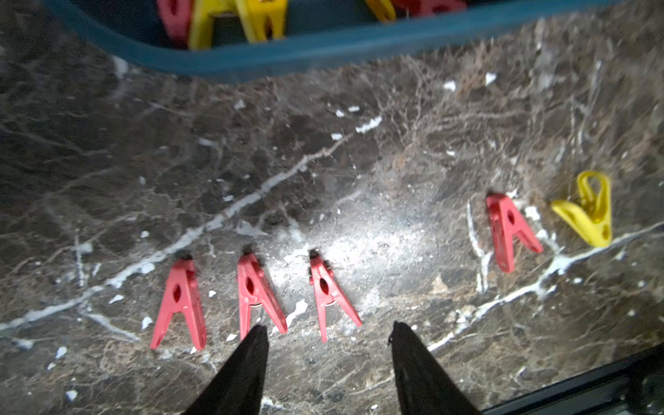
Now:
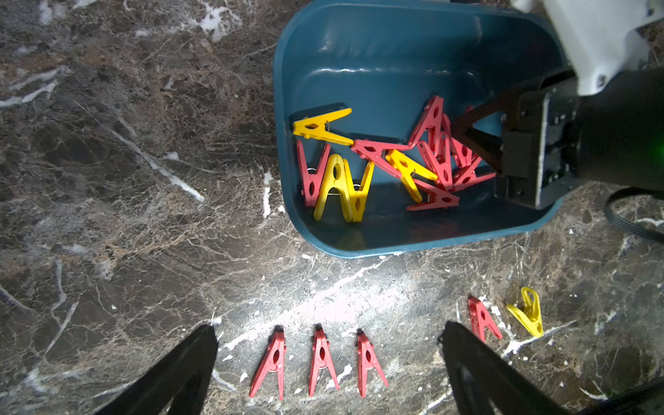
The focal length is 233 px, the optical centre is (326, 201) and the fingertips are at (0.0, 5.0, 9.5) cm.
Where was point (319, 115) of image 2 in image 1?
out of view
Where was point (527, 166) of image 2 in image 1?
out of view
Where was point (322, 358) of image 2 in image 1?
[251, 292]
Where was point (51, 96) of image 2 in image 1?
out of view
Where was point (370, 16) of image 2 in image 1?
out of view
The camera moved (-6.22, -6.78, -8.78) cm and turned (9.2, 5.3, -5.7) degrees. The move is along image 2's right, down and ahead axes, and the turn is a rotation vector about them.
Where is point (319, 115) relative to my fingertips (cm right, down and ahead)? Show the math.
Match in image 1: out of view, so can't triangulate
Depth by eye ≈ 20.5 cm
Right of the camera ≈ -0.6 cm
Down from the camera ≈ -7.1 cm
Offset = (right, down, depth) − fingertips = (-0.6, -7.1, 20.5) − (0.0, 5.0, 9.5) = (-0.6, -12.1, 11.0) cm
If I closed now, would that point be between the fingertips? no
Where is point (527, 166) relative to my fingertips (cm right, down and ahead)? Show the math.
Match in image 1: out of view, so can't triangulate
Depth by eye ≈ 13.7 cm
Right of the camera ≈ 11.9 cm
Down from the camera ≈ -1.9 cm
Offset = (right, down, depth) − fingertips = (11.9, -1.9, 13.7) − (0.0, 5.0, 9.5) = (11.9, -6.9, 4.2) cm
If I closed now, would that point be between the fingertips? no
